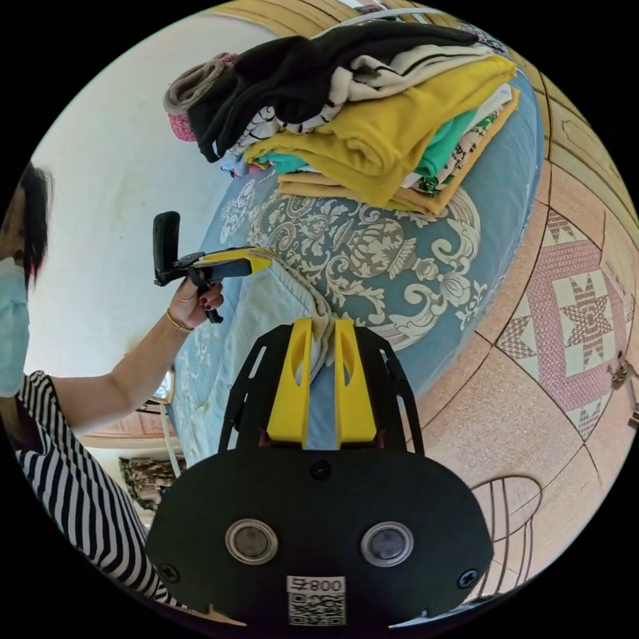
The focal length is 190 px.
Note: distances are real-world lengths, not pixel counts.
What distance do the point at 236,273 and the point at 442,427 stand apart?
0.67 metres

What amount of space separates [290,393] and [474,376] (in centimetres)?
58.6

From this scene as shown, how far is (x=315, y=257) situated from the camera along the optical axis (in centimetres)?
21.5

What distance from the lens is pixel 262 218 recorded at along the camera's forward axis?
323 mm

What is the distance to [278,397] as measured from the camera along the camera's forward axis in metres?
0.07

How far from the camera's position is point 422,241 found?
0.443 ft

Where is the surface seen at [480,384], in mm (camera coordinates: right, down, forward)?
(465, 183, 394)

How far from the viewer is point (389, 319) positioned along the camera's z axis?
149mm

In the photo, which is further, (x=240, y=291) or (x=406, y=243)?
(x=240, y=291)

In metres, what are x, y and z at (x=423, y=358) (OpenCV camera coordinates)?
(0.087, 0.032, 0.139)

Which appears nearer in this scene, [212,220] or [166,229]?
[166,229]

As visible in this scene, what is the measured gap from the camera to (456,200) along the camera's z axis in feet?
0.37

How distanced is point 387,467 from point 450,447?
0.65 metres

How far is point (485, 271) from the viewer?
116 mm

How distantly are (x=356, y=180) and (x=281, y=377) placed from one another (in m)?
0.11

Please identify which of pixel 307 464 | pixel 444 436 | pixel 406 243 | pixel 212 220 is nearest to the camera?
pixel 307 464

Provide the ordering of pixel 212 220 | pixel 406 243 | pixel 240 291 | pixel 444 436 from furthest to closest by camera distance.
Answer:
1. pixel 212 220
2. pixel 444 436
3. pixel 240 291
4. pixel 406 243

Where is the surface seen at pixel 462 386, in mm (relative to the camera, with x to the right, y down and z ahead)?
(418, 193, 428)

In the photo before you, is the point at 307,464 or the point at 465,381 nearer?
the point at 307,464

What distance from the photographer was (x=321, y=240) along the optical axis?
0.696ft

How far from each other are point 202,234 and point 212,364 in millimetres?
537

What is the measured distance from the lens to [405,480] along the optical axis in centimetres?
3.8

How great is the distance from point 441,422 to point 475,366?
20.0cm
